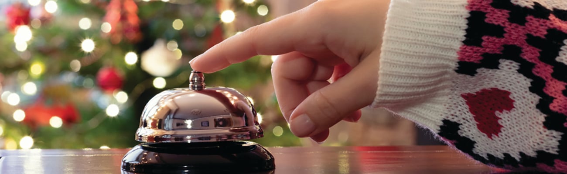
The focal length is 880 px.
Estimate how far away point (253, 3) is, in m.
1.50
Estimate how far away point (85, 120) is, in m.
1.52
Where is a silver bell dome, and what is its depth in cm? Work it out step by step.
Location: (199, 115)
Endpoints: (141, 116), (255, 114)
Apparent span = √((255 - 141)² + (116 - 114)²) = 114 px
Physical span ≈ 6.8 cm
Depth = focal length × physical span / apparent span = 880 × 6.8 / 114 = 52.5 cm
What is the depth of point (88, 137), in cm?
147.7
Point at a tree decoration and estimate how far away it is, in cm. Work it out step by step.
Location: (160, 60)
Endpoints: (141, 54), (179, 66)
Apparent span = √((179 - 141)² + (66 - 54)²) = 40 px
Physical span ≈ 6.4 cm
Depth = focal length × physical span / apparent span = 880 × 6.4 / 40 = 140.8 cm
